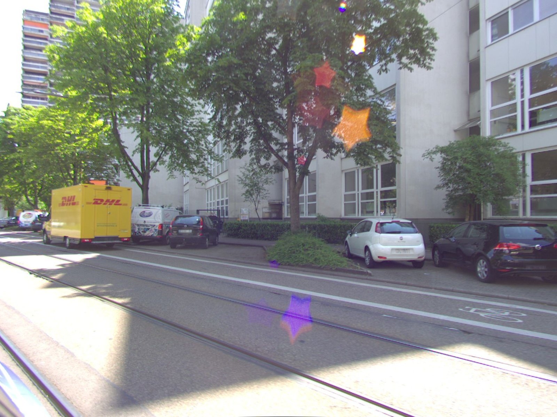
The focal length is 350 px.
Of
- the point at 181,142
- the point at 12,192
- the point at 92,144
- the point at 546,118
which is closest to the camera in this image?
the point at 546,118

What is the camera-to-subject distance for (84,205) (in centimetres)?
1486

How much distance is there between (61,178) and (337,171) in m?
32.8

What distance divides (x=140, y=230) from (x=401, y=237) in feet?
43.3

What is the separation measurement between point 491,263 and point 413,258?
215 cm

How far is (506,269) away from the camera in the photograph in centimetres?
742

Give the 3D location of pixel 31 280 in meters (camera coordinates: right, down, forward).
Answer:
(-5.77, 1.63, 8.23)

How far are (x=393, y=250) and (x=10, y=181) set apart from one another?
48.2 m

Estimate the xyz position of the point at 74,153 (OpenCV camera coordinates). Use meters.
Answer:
(-16.39, -4.32, 28.24)

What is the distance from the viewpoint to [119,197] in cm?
1593

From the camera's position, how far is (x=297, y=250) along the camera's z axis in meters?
10.9

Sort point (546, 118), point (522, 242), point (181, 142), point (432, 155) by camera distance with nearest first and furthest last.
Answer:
point (522, 242) < point (546, 118) < point (432, 155) < point (181, 142)

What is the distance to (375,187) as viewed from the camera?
1882 cm

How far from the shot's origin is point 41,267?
10274mm

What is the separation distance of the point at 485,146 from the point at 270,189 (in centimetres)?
1669

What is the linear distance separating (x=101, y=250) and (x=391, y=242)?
13.5 meters

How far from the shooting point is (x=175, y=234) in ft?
51.5

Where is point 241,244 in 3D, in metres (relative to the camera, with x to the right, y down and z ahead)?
(-2.06, 1.97, 19.39)

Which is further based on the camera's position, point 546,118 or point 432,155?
point 432,155

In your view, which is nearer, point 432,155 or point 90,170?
point 432,155

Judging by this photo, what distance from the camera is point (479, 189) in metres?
13.1

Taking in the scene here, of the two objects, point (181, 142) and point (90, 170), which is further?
point (90, 170)

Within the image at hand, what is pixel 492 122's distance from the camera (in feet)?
55.5
